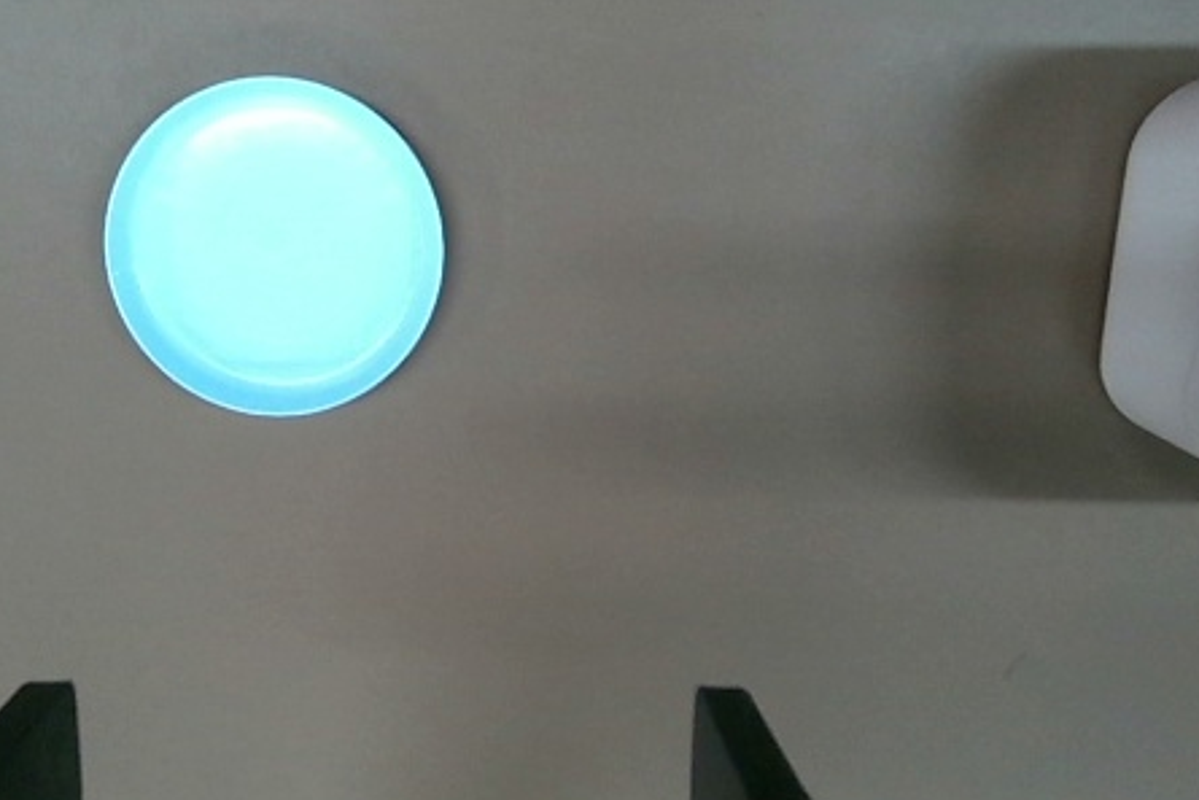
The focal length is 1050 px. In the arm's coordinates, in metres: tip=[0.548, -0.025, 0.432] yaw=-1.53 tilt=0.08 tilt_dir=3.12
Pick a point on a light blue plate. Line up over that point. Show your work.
Light blue plate: at (270, 211)
Where the gripper would land: (436, 334)
Offset right in the picture ≈ -0.090 m
Offset up in the picture ≈ 0.071 m
Picture right, in the arm's axes = (cos(yaw), sin(yaw)) = (cos(-1.53), sin(-1.53)) = (0.041, -0.999)
Picture up, in the arm's axes = (-sin(yaw), cos(yaw)) = (0.999, 0.041)
Move = offset right × picture right + offset up × picture up = -0.090 × (0.041, -0.999) + 0.071 × (0.999, 0.041) = (0.067, 0.093) m
Goal = tip + move = (0.548, -0.025) + (0.067, 0.093) = (0.615, 0.068) m
Distance to move = √(0.067² + 0.093²) = 0.115 m
Lined up before moving (within 0.02 m)? 0.115 ≥ 0.02, so no
